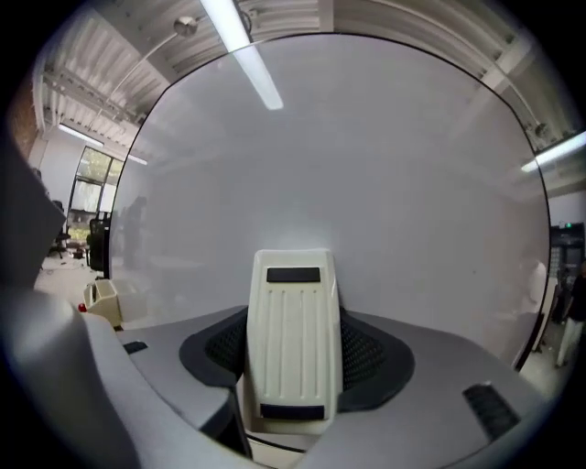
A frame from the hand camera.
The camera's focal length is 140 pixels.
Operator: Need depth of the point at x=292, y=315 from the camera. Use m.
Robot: The camera sees the point at x=292, y=315 at a depth of 0.081 m.
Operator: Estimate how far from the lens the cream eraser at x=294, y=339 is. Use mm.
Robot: From where the picture was taken, the cream eraser at x=294, y=339 is about 72 mm away.
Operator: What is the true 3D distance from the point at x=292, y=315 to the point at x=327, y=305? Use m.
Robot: distance from the point at x=292, y=315 to the point at x=327, y=305 is roughly 0.024 m
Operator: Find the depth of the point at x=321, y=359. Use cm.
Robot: The camera sees the point at x=321, y=359 at a depth of 6.6 cm.
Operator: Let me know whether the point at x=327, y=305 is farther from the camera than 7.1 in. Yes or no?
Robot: no
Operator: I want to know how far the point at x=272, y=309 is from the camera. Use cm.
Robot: The distance between the lens and the point at x=272, y=309 is 8.4 cm.
